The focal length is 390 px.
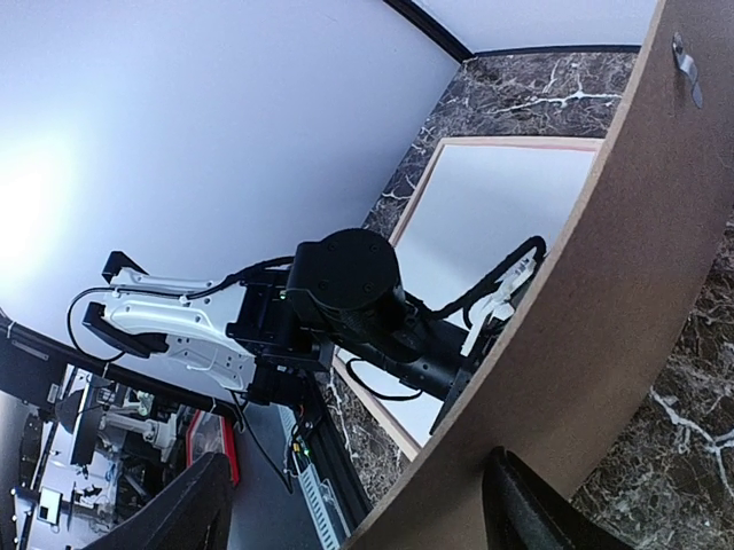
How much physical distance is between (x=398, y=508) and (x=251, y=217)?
734mm

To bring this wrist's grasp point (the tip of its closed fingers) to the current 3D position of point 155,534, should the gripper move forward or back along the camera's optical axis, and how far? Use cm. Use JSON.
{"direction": "back", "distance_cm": 3.6}

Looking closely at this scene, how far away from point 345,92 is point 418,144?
0.181 m

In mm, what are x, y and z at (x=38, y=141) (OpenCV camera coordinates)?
(-613, -258, 554)

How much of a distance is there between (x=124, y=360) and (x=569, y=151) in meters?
0.945

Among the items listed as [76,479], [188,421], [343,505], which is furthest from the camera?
[76,479]

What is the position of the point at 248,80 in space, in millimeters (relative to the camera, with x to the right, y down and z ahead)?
(-205, -369, 663)

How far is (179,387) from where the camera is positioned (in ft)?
2.812

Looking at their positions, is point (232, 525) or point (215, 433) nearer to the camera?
point (232, 525)

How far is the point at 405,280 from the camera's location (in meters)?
0.611

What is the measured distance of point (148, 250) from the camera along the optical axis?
71.3 cm

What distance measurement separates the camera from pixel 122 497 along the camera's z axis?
107.78 inches

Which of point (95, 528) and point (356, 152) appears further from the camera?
point (95, 528)

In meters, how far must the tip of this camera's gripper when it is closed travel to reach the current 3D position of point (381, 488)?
0.437

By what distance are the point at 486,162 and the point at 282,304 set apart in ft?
1.324

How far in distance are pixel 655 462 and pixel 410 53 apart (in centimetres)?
81.7

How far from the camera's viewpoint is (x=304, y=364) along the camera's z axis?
305mm

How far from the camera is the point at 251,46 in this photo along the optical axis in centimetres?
63.9

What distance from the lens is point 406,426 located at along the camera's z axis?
47.1cm

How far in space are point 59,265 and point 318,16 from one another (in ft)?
2.393

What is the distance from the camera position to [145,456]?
282.7 centimetres

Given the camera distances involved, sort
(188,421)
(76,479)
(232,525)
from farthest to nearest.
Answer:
(76,479)
(188,421)
(232,525)

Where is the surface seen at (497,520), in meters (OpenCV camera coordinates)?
(0.036, 0.062, 0.082)

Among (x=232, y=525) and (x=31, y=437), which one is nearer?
(x=232, y=525)

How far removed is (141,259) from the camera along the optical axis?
2.331 ft

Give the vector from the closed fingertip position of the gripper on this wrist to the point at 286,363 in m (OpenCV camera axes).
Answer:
(-0.058, 0.020, 0.218)

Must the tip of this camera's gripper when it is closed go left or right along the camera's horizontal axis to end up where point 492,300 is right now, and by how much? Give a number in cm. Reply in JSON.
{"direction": "right", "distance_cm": 8.9}
